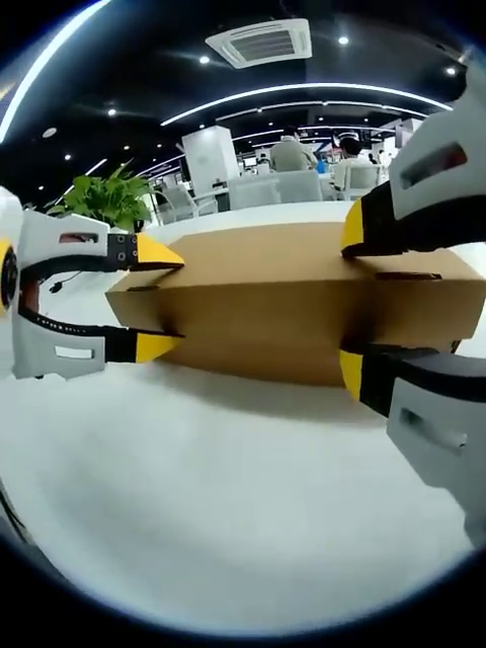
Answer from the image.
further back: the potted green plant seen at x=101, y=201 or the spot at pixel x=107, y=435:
The potted green plant seen at x=101, y=201
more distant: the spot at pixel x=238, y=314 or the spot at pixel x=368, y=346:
The spot at pixel x=238, y=314
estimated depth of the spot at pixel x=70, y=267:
100 mm
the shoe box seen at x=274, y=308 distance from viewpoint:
119 mm
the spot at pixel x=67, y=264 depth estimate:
97 mm
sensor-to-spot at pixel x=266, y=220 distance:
651 mm
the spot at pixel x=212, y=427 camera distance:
151 mm
